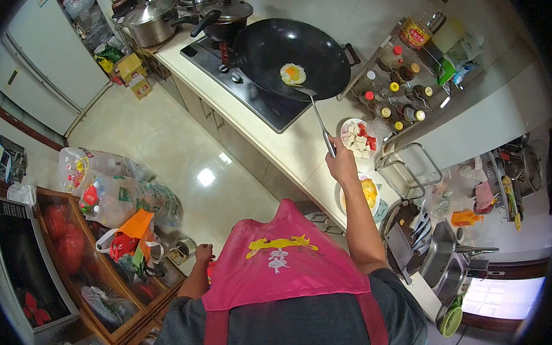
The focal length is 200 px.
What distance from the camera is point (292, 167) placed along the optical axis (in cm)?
73.2

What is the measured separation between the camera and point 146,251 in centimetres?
73.2

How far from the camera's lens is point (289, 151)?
0.74 m

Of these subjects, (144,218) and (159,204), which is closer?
(144,218)

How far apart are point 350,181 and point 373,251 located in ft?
0.59

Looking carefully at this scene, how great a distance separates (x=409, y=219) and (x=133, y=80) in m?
2.25

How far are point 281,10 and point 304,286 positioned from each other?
1186 mm

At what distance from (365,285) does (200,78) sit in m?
0.95

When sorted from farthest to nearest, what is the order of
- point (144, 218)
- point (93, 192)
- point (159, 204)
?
point (159, 204), point (144, 218), point (93, 192)

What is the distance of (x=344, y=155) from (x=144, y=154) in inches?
63.91

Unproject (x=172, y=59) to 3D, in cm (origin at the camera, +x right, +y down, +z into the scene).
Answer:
(-53.7, -59.6, 78.5)

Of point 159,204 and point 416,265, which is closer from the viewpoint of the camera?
point 416,265

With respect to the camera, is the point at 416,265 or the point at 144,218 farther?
the point at 144,218

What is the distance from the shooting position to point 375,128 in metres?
0.76

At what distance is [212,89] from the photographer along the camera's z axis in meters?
0.77

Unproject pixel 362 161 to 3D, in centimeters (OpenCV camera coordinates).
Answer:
(36.8, -4.5, 77.1)

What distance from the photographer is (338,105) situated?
853 mm

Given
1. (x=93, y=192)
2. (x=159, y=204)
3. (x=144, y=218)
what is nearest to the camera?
(x=93, y=192)

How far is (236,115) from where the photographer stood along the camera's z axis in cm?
75.7

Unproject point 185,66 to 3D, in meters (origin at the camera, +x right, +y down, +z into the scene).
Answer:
(-0.443, -0.528, 0.785)

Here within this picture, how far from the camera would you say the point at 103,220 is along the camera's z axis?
0.66 meters

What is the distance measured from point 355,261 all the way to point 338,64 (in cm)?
73.8

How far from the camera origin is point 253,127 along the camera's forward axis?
0.75 metres
